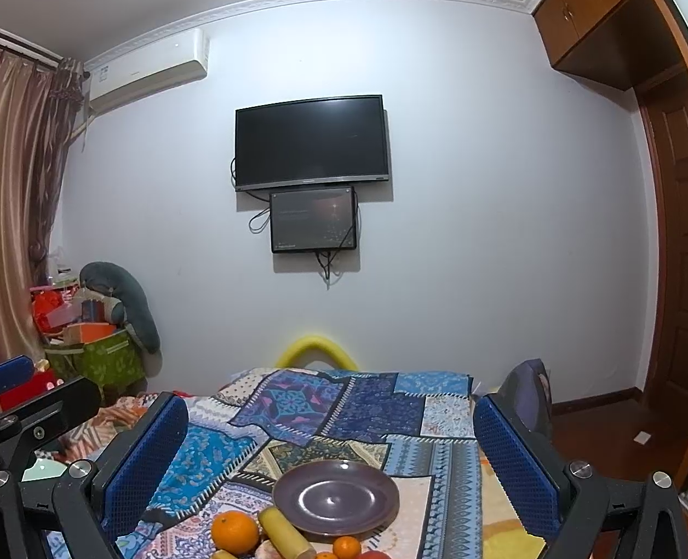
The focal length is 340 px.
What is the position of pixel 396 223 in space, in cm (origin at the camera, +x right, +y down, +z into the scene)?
(24.9, -26.7, 157.5)

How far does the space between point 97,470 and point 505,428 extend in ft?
0.39

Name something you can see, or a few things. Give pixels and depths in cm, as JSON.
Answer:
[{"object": "dark purple plate", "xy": [337, 496], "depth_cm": 45.6}, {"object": "green bin", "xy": [99, 362], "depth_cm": 129.5}, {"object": "patchwork cloth", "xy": [340, 411], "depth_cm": 75.8}]

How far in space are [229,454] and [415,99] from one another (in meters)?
1.68

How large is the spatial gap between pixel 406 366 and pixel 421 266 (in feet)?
1.62

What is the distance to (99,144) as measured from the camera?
1.64m

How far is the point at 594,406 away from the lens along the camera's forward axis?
157.9 centimetres

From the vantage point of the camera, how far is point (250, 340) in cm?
166.2

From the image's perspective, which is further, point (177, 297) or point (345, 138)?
point (177, 297)

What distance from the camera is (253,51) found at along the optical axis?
1.54m

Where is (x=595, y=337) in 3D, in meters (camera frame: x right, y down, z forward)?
(1.468, 0.304, 1.549)

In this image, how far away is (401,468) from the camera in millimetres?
538

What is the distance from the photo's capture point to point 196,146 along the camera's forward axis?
160.7 cm

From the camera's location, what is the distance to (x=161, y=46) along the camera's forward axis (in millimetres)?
1420

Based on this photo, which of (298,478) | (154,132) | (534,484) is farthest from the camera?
(154,132)

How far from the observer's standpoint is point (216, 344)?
5.492ft

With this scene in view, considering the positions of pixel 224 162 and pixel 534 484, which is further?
pixel 224 162

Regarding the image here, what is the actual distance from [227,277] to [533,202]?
5.303 ft
